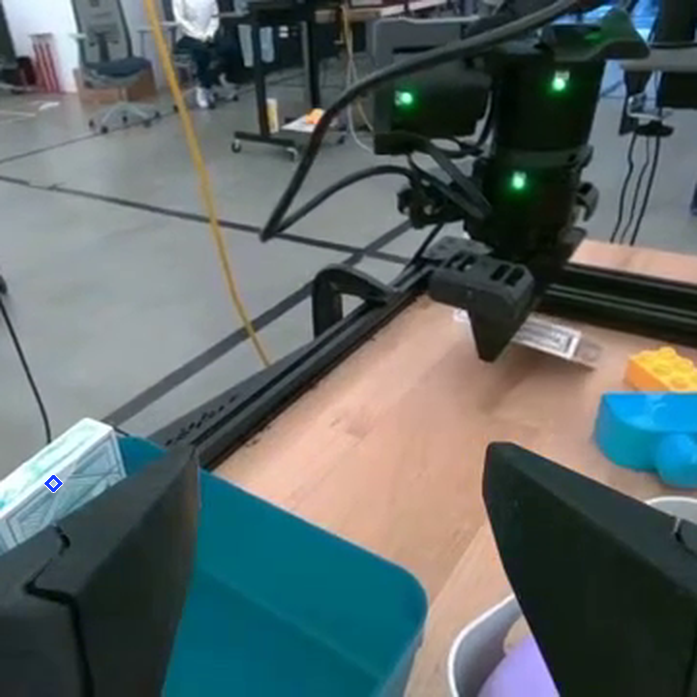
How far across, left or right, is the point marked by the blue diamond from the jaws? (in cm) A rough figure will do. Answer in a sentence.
The TCP must translate sideways to align with the point marked by the blue diamond, by 11 cm to the left.

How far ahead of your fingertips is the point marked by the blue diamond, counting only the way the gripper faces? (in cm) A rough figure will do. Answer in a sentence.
The point marked by the blue diamond lies ahead of the gripper tips, along the gripper axis, by 14 cm.

